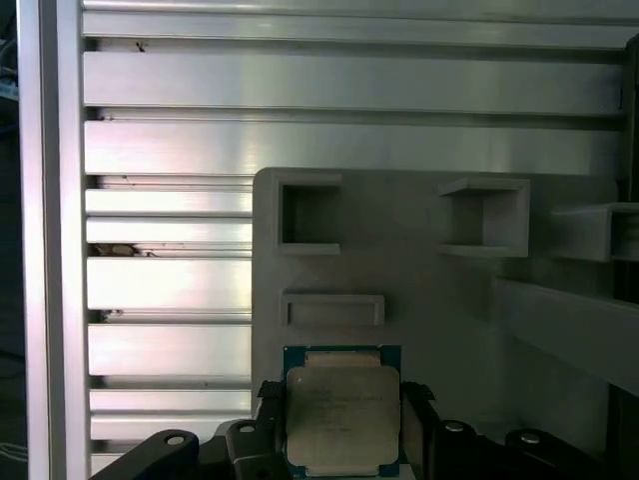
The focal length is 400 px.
range to pixel (175, 354): 236mm
farthest of pixel (312, 50) and pixel (622, 339): Pixel (312, 50)
straight-line distance pixel (175, 354) to pixel (166, 457): 152mm
camera-to-pixel (228, 368) distance: 237mm
